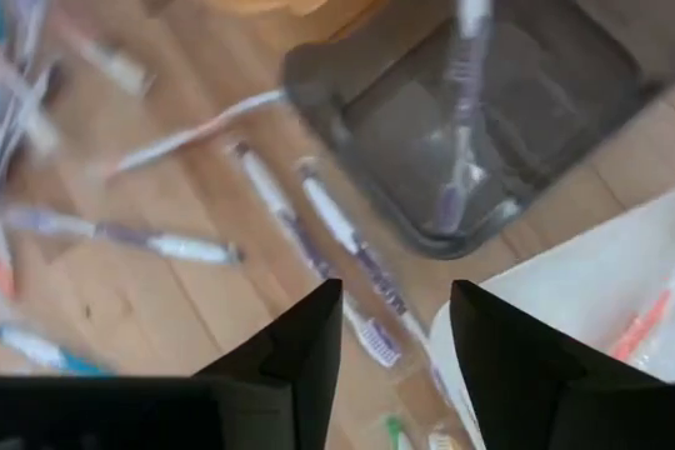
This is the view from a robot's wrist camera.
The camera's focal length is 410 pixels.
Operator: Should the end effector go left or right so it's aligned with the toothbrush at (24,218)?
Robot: Confirmed: left.
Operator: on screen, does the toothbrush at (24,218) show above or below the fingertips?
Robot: The toothbrush at (24,218) appears above the fingertips in the photo.
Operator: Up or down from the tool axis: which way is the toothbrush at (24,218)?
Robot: The gripper should go down.
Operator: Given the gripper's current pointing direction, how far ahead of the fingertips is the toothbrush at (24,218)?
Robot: The toothbrush at (24,218) is 8.0 inches ahead.
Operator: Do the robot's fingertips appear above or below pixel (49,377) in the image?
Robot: The robot's fingertips appear above pixel (49,377) in the image.
